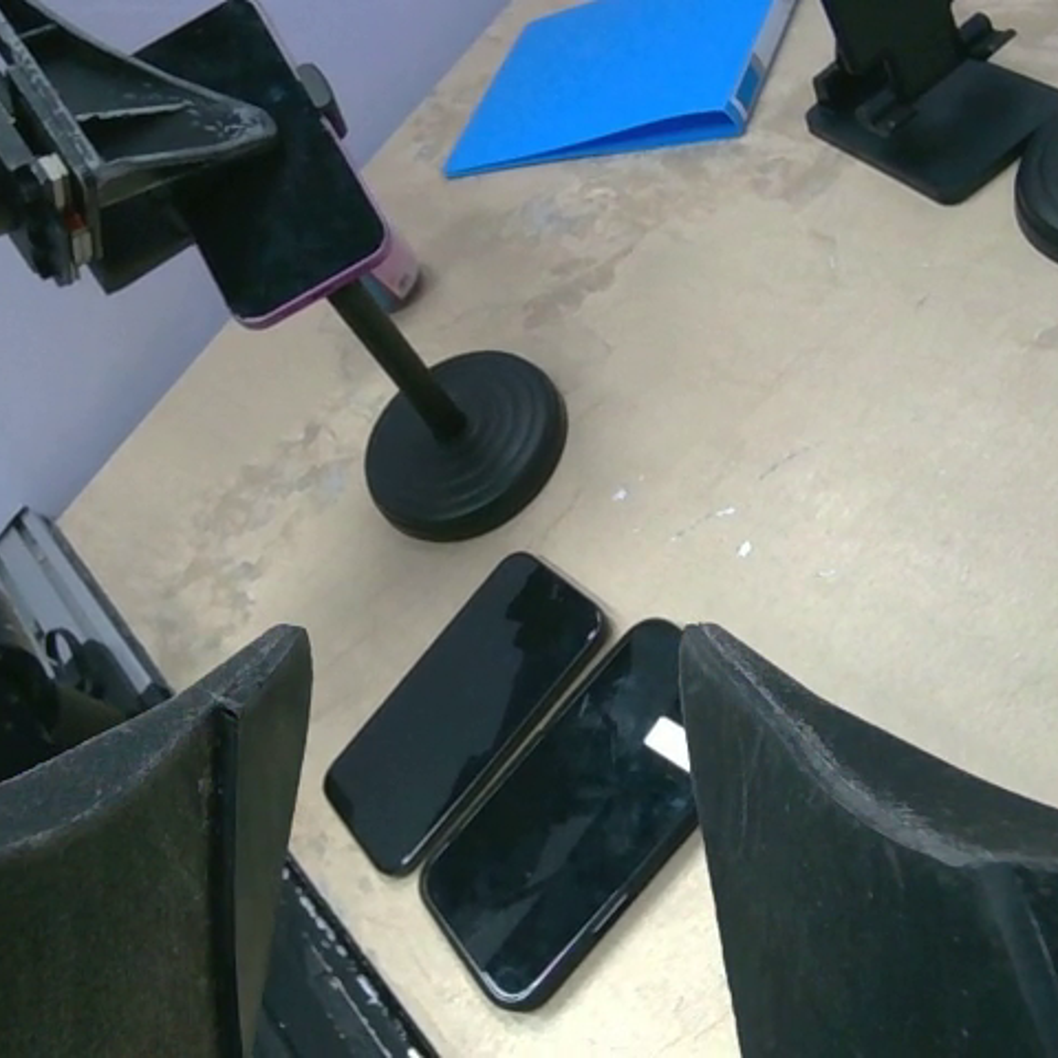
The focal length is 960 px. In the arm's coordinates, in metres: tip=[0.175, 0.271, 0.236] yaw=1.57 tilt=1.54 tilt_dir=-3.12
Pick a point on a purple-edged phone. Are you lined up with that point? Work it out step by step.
Purple-edged phone: pixel (283, 219)
Going straight down, the gripper lands at: (853, 953)
Error right in the picture ≈ -0.126 m
Error up in the picture ≈ 0.254 m
Picture right, in the arm's axes = (cos(yaw), sin(yaw)) = (cos(1.57), sin(1.57)) = (0.001, 1.000)
Picture up, in the arm's axes = (-sin(yaw), cos(yaw)) = (-1.000, 0.001)
Move = error right · picture right + error up · picture up = -0.126 · (0.001, 1.000) + 0.254 · (-1.000, 0.001) = (-0.254, -0.126) m
Target = tip + move = (0.175, 0.271) + (-0.254, -0.126) = (-0.079, 0.145) m
Distance to move = √((-0.254)² + (-0.126)²) = 0.284 m
Lined up (within 0.02 m)? 0.284 ≥ 0.02, so no
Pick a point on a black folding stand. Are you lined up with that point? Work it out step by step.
Black folding stand: pixel (924, 111)
Going straight down, the gripper lands at: (853, 953)
Error right in the picture ≈ 0.119 m
Error up in the picture ≈ 0.369 m
Picture right, in the arm's axes = (cos(yaw), sin(yaw)) = (cos(1.57), sin(1.57)) = (0.001, 1.000)
Picture up, in the arm's axes = (-sin(yaw), cos(yaw)) = (-1.000, 0.001)
Move = error right · picture right + error up · picture up = 0.119 · (0.001, 1.000) + 0.369 · (-1.000, 0.001) = (-0.369, 0.119) m
Target = tip + move = (0.175, 0.271) + (-0.369, 0.119) = (-0.194, 0.390) m
Distance to move = √((-0.369)² + 0.119²) = 0.388 m
Lined up (within 0.02 m)? 0.388 ≥ 0.02, so no
